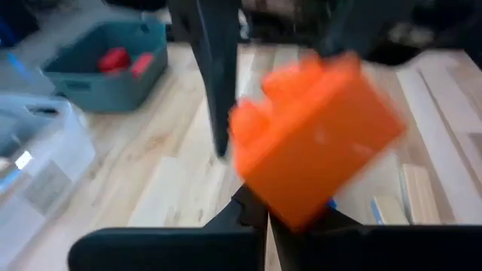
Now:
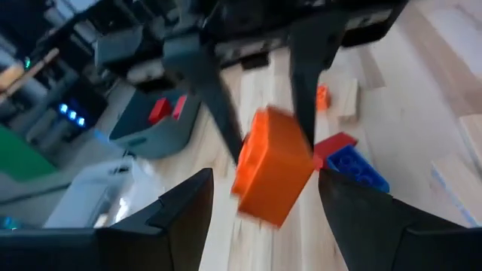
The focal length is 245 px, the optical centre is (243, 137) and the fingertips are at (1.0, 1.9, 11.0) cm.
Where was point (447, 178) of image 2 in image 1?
[383, 213]
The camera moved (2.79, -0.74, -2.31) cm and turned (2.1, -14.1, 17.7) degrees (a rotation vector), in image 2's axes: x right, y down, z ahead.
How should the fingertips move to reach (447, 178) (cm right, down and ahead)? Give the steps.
Same point in image 1: (383, 213)
Lens distortion: small
Corrected for the turn = (383, 213) rotated by (-2.1, 14.1, -17.7) degrees = (504, 173)
Parallax in x = 504 - 447 = 57 px
Pixels from centre = 504 - 243 = 261 px
Depth = (focal length · move right - pixels from centre · move ahead) / parallax = (245 · 2.79 - 261 · (-2.31)) / 57 = (683.55 - (-602.91)) / 57 = 1286.46 / 57 = 22.6 cm
Right of the camera ≈ 19.2 cm
Down from the camera ≈ 3.9 cm
Offset = (right, down, depth) - fingertips = (19.2, 3.9, 22.6) - (1.0, 1.9, 11.0) = (18.2, 2.0, 11.6) cm
Between the fingers? no
